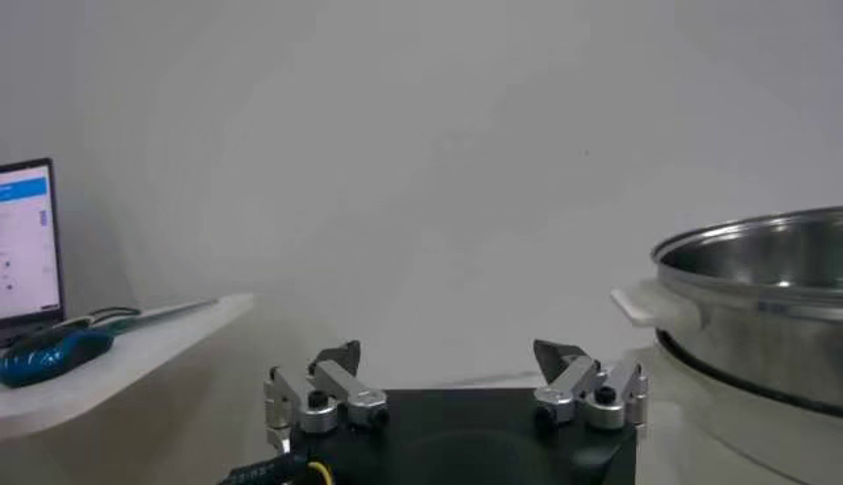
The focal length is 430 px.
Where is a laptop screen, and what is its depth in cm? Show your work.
Position in the image: (27, 243)
Endpoints: (32, 160), (32, 323)
Apparent size = 323 - 160 = 163 px
Actual size ≈ 24.6 cm
Distance = focal length × actual size / apparent size = 430 × 24.6 / 163 = 64.9 cm
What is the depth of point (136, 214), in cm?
71.6
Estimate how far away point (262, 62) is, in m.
0.664
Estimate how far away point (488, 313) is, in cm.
67.6
